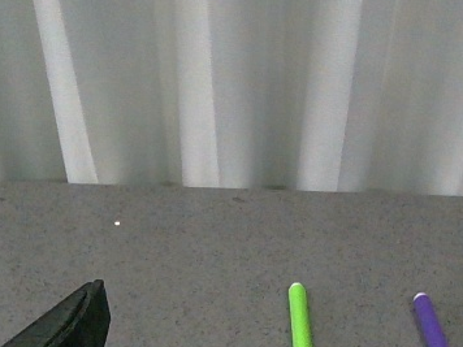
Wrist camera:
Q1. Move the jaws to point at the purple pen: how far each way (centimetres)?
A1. right by 13.5, down by 25.4

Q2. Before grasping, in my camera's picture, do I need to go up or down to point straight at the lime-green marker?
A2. down

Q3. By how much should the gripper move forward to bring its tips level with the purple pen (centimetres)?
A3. 25.1

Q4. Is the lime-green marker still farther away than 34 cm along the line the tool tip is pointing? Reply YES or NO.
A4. NO.

